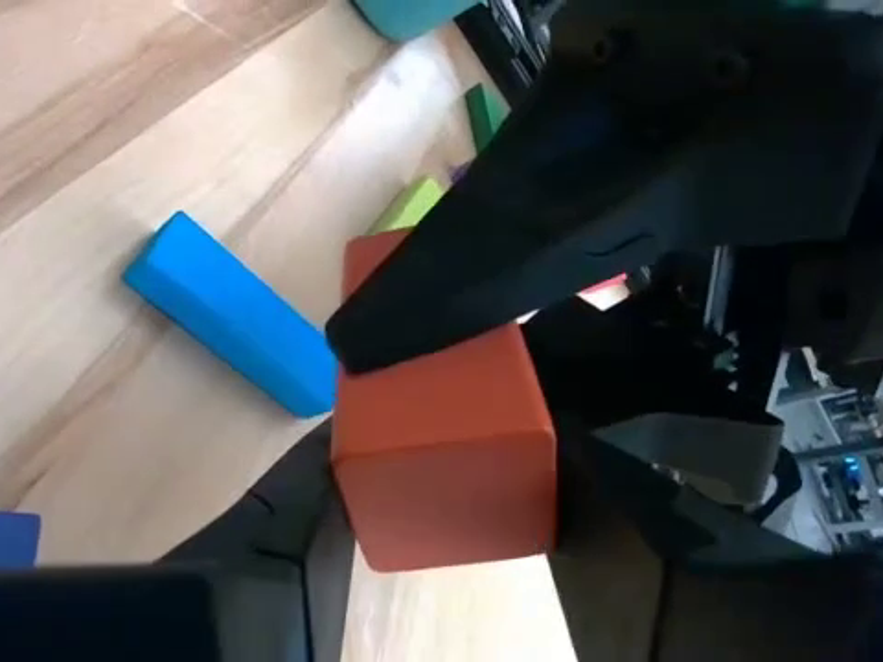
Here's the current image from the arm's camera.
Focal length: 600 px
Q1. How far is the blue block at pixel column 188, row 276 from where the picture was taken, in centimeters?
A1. That's 17.2 cm.

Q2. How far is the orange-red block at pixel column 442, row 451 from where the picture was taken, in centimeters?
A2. That's 7.8 cm.

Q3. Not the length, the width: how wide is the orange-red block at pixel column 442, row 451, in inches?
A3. About 1.1 in, judging by the image.

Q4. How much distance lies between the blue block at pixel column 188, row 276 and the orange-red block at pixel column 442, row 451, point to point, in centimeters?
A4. ~11.8 cm

